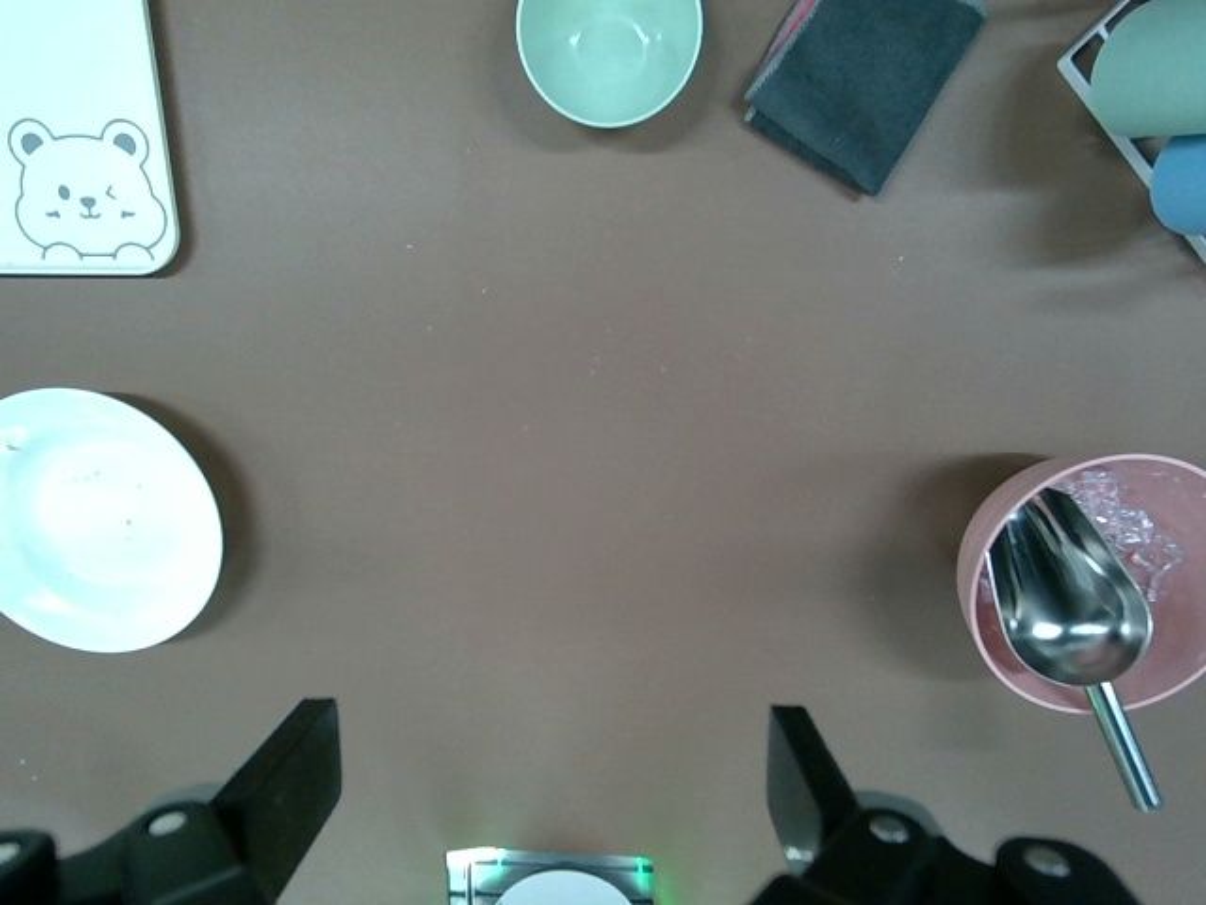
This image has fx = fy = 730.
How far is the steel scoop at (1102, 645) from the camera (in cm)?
50.8
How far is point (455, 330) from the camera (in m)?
0.570
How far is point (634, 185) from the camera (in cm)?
53.9
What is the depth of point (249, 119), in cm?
53.5
